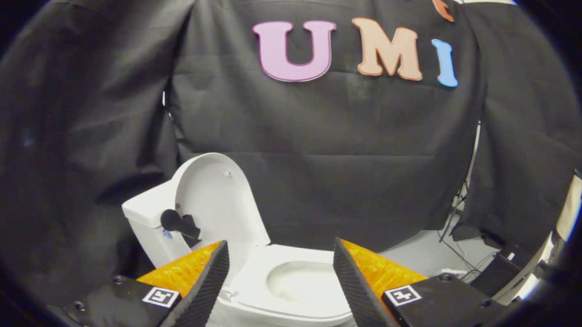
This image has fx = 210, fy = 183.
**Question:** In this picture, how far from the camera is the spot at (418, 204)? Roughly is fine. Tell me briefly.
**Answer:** 36 inches from the camera.

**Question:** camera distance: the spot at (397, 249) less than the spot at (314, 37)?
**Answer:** Nope.

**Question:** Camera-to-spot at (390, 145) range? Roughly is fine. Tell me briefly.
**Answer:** It's roughly 31 inches from the lens.

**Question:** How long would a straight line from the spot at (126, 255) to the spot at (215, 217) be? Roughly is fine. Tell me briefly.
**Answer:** Best guess: 13 inches.

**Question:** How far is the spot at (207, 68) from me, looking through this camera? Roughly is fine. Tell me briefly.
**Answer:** Maybe 27 inches.

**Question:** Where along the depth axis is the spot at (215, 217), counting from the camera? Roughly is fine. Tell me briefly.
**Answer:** Approximately 20 inches.

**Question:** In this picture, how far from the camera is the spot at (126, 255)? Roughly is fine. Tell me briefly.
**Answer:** That's 16 inches.

